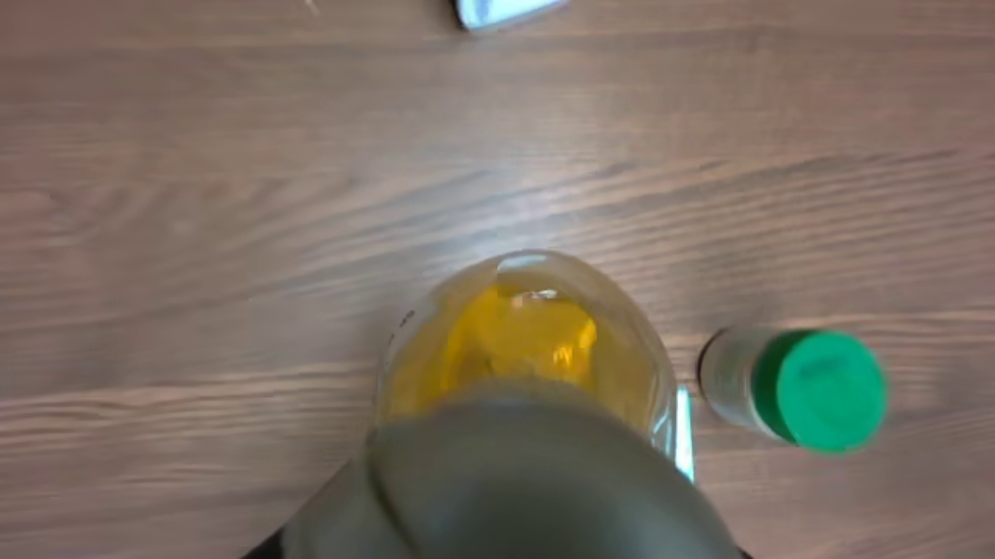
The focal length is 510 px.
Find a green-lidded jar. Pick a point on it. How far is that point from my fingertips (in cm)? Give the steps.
Where the fingertips would meet: pixel (493, 459), depth: about 9.5 cm
Green-lidded jar: pixel (793, 381), depth: about 27.1 cm
Forward = object depth - fingertip depth = 27.1 - 9.5 = 17.6 cm
Right of the fingertips: about 16.0 cm
Down from the fingertips: about 2.1 cm
Straight-line distance = sqrt(forward^2 + right^2 + down^2) = sqrt(17.6^2 + 16.0^2 + 2.1^2) = 23.9 cm
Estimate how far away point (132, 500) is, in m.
0.300
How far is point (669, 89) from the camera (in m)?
0.363
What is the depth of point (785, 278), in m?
0.365
